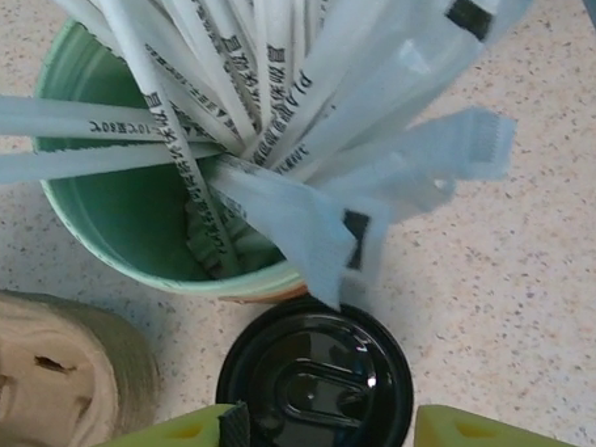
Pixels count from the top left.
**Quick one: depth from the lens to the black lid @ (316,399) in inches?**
9.5 inches

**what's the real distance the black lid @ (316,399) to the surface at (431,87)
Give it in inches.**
6.9 inches

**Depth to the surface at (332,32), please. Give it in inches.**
4.9 inches

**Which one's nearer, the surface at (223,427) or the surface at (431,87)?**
the surface at (223,427)

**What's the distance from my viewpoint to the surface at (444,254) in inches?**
11.4 inches

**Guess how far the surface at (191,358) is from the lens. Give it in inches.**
11.5 inches

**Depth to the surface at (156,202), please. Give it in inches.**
9.2 inches

